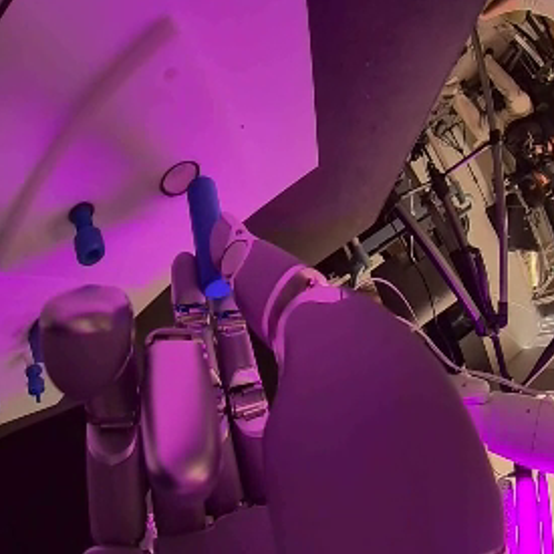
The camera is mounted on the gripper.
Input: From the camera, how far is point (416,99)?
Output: 21.9 centimeters.
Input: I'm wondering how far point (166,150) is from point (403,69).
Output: 17.3 centimeters.
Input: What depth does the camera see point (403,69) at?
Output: 17.3 centimeters.
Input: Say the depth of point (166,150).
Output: 11.7 centimeters.
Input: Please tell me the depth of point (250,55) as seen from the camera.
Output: 10.8 centimeters.
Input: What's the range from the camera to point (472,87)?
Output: 177.5 centimeters.
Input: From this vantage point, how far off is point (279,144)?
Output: 17.6 centimeters.
